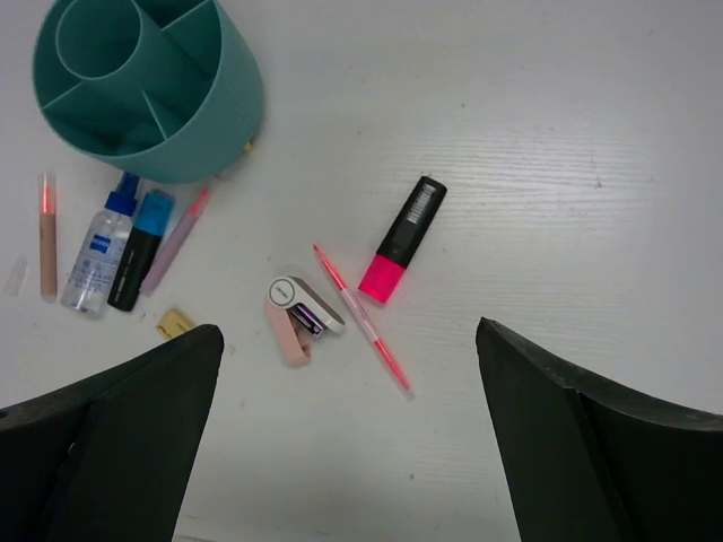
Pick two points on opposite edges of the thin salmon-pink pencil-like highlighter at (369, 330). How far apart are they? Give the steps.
Physical span ~ 14.2 cm
Opposite edges: (315, 245), (409, 392)
Span in the image = sqrt((409 - 315)**2 + (392 - 245)**2) = 174 px
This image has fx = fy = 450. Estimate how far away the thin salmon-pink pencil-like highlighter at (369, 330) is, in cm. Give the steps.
Depth = focal length * physical span / span in the image = 450 * 14.2 / 174 = 36.7 cm
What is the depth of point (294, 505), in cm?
36.0
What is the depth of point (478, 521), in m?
0.338
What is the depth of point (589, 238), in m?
0.341
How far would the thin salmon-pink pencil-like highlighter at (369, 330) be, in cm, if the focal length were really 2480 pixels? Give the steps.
Depth = focal length * physical span / span in the image = 2480 * 14.2 / 174 = 202.4 cm
